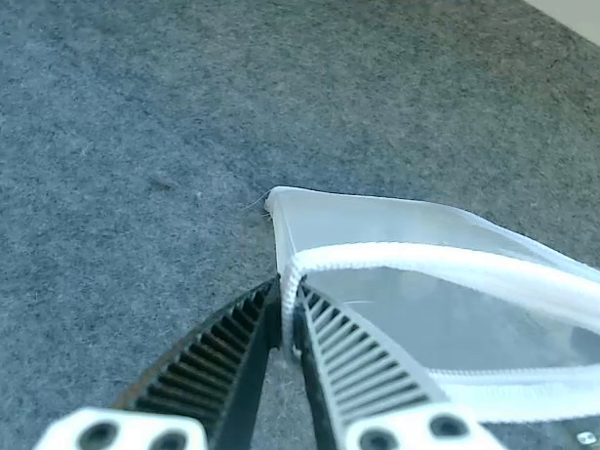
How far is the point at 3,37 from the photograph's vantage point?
334 mm

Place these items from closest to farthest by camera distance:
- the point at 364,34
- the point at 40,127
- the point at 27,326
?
the point at 27,326, the point at 40,127, the point at 364,34

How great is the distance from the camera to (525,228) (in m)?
0.330

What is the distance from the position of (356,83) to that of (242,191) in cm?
13.0

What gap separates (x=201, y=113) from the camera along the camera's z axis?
33.2 centimetres

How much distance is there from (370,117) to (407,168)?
5.0 cm

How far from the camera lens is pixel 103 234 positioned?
29.6 cm

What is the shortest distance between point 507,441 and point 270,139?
260mm

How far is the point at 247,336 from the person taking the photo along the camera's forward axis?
0.368ft

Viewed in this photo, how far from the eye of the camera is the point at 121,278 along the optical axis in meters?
0.288

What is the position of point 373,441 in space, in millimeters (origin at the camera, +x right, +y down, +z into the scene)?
(12, 37, 75)

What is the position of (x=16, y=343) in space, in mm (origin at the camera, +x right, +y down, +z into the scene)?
(-174, 72, 269)

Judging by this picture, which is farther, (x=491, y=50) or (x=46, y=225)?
(x=491, y=50)

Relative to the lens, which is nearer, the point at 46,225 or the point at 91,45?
the point at 46,225

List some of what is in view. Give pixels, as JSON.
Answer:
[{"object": "pouch", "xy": [424, 285]}]

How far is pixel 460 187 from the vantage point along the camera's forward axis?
335 mm

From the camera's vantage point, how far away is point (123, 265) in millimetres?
291

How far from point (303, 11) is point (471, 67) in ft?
0.484
